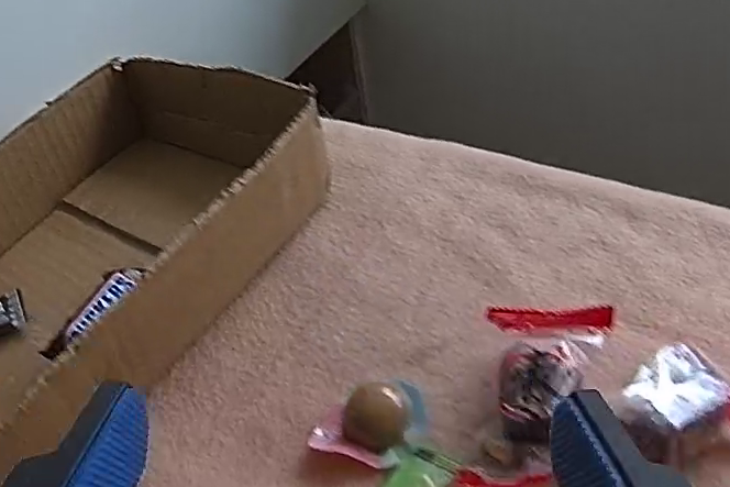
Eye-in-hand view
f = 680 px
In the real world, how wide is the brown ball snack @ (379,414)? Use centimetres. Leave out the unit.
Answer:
2.5
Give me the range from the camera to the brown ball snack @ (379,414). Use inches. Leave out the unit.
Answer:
9.9
